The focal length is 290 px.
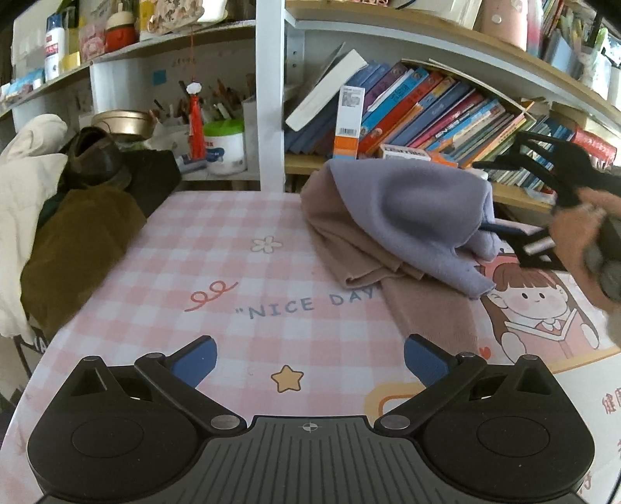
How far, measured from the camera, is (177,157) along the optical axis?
59.0cm

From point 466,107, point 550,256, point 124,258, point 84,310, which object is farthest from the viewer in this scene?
point 466,107

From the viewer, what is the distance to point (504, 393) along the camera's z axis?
0.201 ft

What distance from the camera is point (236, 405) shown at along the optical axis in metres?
0.200

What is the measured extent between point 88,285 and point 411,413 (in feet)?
1.150

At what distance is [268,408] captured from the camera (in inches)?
7.89

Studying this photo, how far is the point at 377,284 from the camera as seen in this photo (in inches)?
12.27

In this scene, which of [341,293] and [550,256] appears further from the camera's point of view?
[341,293]

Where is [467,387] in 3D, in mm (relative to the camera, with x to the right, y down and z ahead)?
(46, 35, 71)

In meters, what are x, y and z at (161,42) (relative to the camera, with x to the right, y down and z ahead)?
(-0.303, -0.456, 0.393)

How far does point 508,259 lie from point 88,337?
0.551 meters

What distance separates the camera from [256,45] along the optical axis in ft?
1.073

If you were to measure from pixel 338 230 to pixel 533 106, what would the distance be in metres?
0.545

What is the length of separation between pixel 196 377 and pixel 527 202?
2.076ft

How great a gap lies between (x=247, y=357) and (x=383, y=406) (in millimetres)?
119

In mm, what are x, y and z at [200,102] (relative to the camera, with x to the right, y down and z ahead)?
(-255, -381, 553)

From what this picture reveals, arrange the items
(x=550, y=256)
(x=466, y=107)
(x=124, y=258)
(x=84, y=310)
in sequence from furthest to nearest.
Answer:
1. (x=466, y=107)
2. (x=124, y=258)
3. (x=84, y=310)
4. (x=550, y=256)

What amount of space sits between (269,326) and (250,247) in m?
0.129

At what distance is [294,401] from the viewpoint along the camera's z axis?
206mm

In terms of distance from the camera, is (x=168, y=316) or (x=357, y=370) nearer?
(x=357, y=370)

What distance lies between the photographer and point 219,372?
22.1cm

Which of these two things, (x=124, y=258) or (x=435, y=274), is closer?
(x=435, y=274)

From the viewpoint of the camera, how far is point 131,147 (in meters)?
0.475
